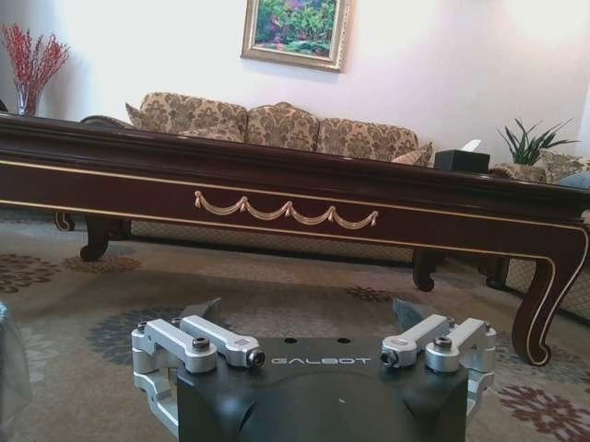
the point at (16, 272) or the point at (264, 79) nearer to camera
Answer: The point at (16, 272).
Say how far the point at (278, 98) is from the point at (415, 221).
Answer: Around 2.20 m.
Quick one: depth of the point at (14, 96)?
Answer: Around 2.64 m.
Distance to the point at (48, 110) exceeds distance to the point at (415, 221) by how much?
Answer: Around 1.75 m.
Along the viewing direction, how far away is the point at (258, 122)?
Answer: Around 2.58 m.
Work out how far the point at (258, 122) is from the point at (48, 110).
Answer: Around 1.59 m.
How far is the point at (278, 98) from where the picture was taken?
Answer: Around 2.84 m.
